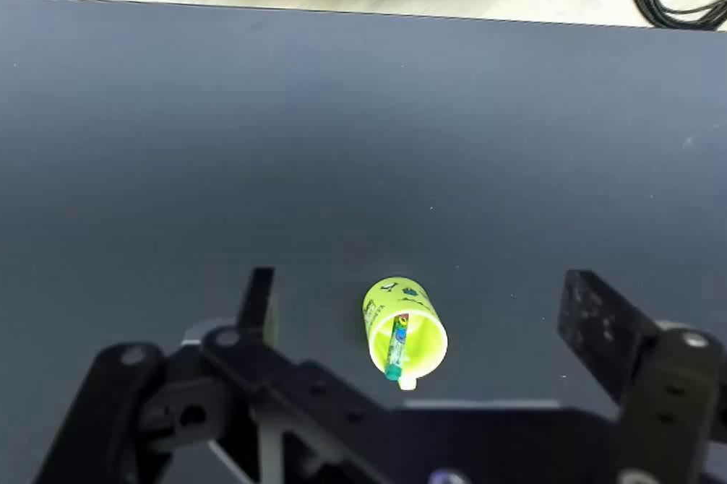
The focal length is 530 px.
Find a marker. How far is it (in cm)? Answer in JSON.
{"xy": [398, 333], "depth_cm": 60.6}
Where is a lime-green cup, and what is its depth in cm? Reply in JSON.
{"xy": [395, 297], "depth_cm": 62.2}
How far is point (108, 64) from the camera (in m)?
0.581
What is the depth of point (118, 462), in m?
0.081
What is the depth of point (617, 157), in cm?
62.7
